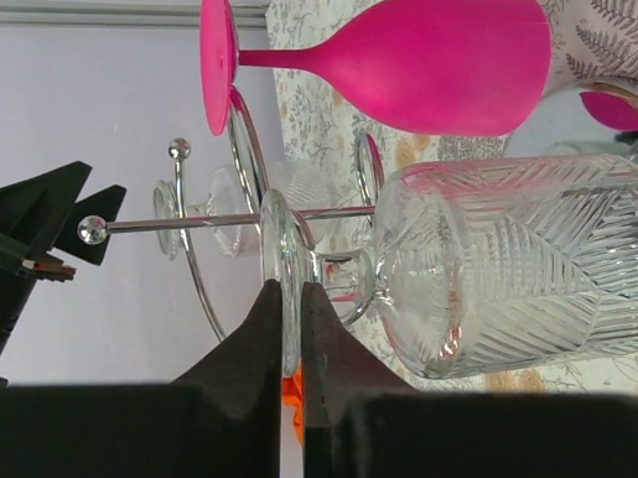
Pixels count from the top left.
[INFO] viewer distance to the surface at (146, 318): 85.4 centimetres
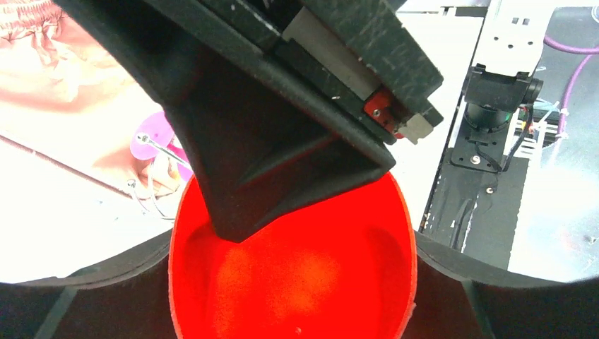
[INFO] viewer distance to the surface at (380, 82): 7.2 centimetres
